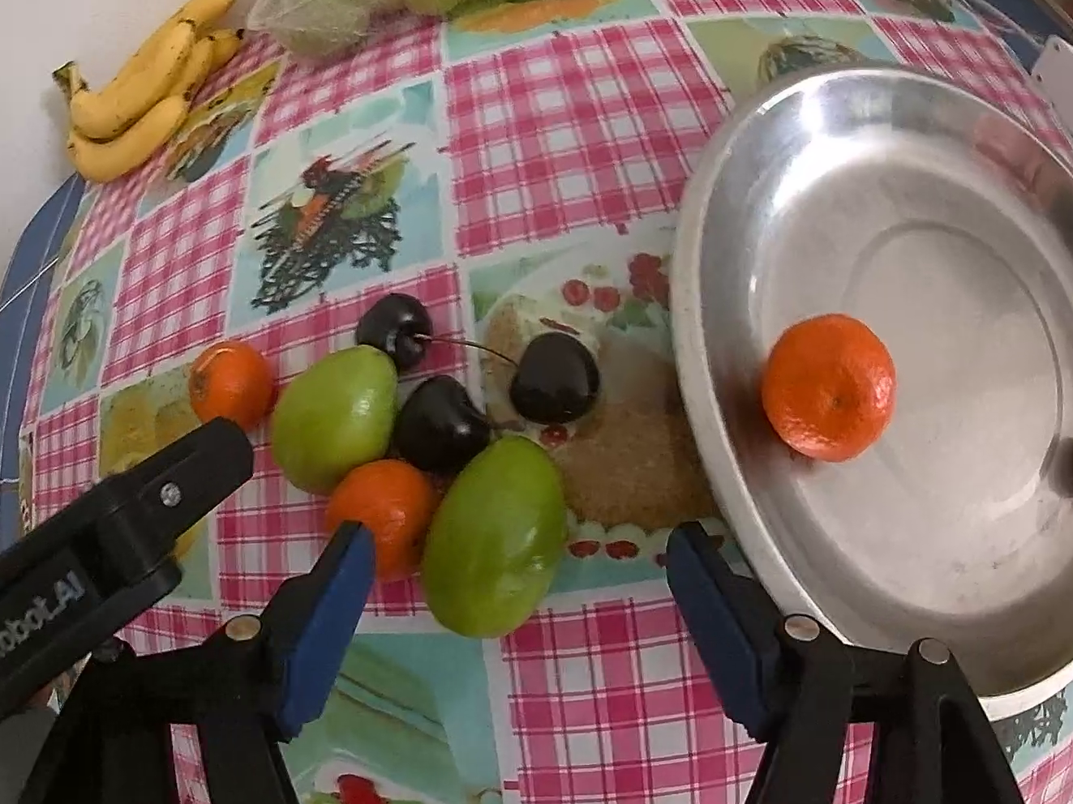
Would a robot be mistaken if it reported that the green mango-like fruit seen at (494, 546) appears right of the tangerine seen at (827, 378) in the camera image?
(A) no
(B) yes
Answer: B
An arrow drawn on the photo from the green mango-like fruit seen at (494, 546) to the tangerine seen at (827, 378) points which way horizontally, left or right?
(A) left
(B) right
Answer: B
